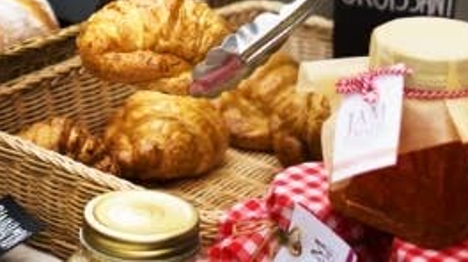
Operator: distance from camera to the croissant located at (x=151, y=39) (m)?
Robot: Approximately 1.6 m
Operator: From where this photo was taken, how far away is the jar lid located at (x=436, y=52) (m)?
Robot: Approximately 1.3 m
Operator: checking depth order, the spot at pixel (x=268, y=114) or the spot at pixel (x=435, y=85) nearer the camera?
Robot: The spot at pixel (x=435, y=85)
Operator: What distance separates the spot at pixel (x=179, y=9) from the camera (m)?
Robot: Approximately 1.6 m
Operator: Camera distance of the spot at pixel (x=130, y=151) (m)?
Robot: Approximately 1.6 m
